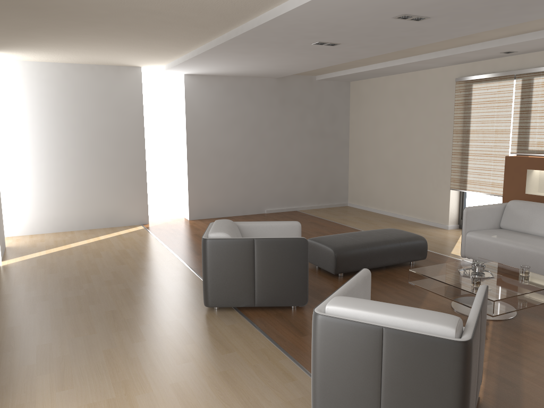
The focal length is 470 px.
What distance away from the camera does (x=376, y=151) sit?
349 inches

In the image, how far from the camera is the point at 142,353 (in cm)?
336

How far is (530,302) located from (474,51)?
11.2 ft

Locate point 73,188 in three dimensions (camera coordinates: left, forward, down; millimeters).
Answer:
(3125, 7420, -238)

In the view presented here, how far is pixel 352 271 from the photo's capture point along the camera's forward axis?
5246 mm

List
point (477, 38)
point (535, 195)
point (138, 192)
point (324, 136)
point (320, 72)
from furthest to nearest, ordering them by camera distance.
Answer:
point (324, 136)
point (320, 72)
point (138, 192)
point (535, 195)
point (477, 38)

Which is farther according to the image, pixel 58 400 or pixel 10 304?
pixel 10 304

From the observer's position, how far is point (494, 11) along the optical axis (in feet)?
12.6

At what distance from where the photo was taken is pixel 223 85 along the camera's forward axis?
27.1ft

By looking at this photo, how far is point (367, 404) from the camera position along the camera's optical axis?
89.2 inches

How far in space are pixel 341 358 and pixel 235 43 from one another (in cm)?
393

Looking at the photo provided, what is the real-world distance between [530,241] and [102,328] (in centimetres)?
429

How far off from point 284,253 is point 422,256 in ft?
7.17

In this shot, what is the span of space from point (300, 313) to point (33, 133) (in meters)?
5.26

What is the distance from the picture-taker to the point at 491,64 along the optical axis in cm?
650

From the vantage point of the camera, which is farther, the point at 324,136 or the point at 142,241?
the point at 324,136

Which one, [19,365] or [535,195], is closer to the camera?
[19,365]

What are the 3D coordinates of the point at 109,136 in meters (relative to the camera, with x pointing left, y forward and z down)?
(2.61, 7.55, -1.08)

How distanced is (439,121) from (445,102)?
318 mm

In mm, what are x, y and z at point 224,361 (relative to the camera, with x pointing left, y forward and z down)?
(322, 3223, 1078)

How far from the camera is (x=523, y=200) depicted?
6110 millimetres

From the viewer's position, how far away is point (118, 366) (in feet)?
10.4

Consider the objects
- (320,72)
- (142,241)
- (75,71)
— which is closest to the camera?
(142,241)
